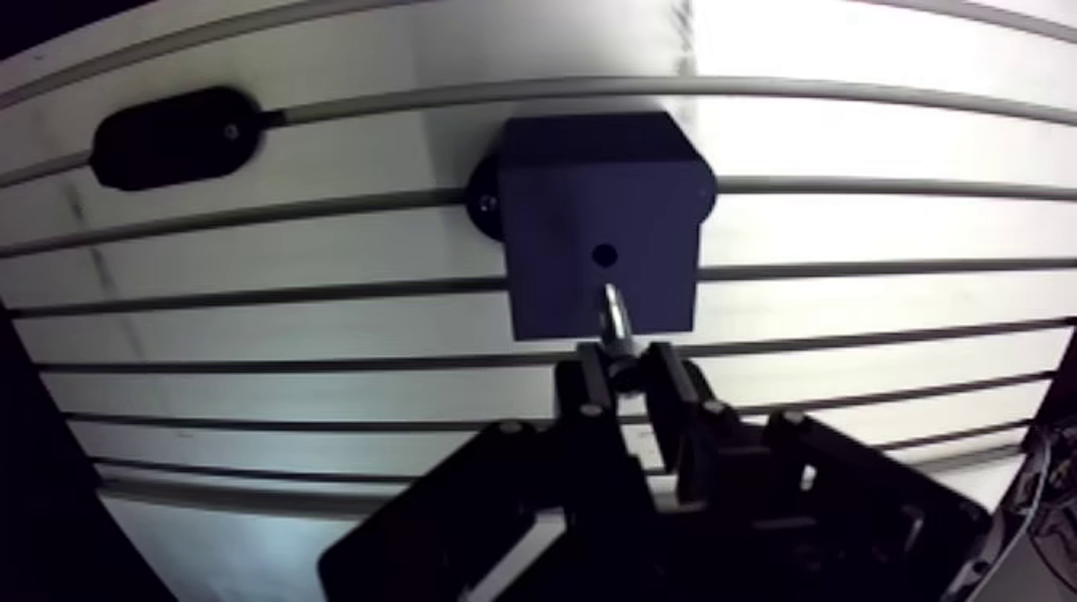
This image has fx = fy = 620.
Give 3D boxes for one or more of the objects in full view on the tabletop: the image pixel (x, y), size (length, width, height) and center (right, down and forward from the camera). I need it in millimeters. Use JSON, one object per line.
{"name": "black plastic part", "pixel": [205, 133], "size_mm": [105, 43, 16], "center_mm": [-185, -83, 264]}

